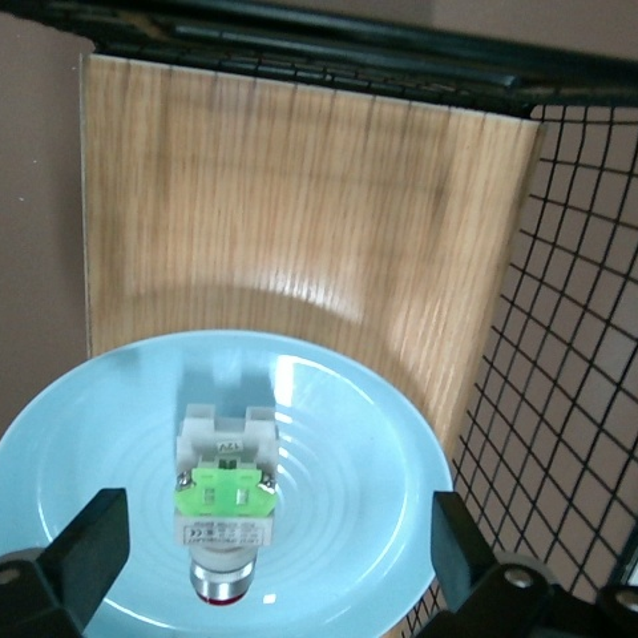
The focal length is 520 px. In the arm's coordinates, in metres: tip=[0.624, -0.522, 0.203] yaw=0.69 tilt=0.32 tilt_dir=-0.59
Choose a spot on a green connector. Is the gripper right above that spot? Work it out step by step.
Green connector: at (218, 492)
Spot straight below the gripper: (276, 464)
Gap right in the image ≈ -0.021 m
Gap up in the image ≈ -0.005 m
Image right, in the arm's axes = (cos(yaw), sin(yaw)) = (cos(0.69), sin(0.69)) = (0.771, 0.637)
Image up, in the arm's axes = (-sin(yaw), cos(yaw)) = (-0.637, 0.771)
Move = gap right × image right + gap up × image up = -0.021 × (0.771, 0.637) + (-0.005) × (-0.637, 0.771) = (-0.013, -0.017) m
Target = tip + move = (0.624, -0.522) + (-0.013, -0.017) = (0.611, -0.539) m
Distance to move = √((-0.013)² + (-0.017)²) = 0.021 m
Lined up (within 0.02 m)? 0.021 ≥ 0.02, so no
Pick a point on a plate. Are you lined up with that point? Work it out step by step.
Plate: at (344, 568)
Spot straight below the gripper: (276, 464)
Gap right in the image ≈ 0.029 m
Gap up in the image ≈ -0.078 m
Image right, in the arm's axes = (cos(yaw), sin(yaw)) = (cos(0.69), sin(0.69)) = (0.771, 0.637)
Image up, in the arm's axes = (-sin(yaw), cos(yaw)) = (-0.637, 0.771)
Move = gap right × image right + gap up × image up = 0.029 × (0.771, 0.637) + (-0.078) × (-0.637, 0.771) = (0.072, -0.042) m
Target = tip + move = (0.624, -0.522) + (0.072, -0.042) = (0.696, -0.564) m
Distance to move = √(0.072² + (-0.042)²) = 0.083 m
Lined up (within 0.02 m)? 0.083 ≥ 0.02, so no
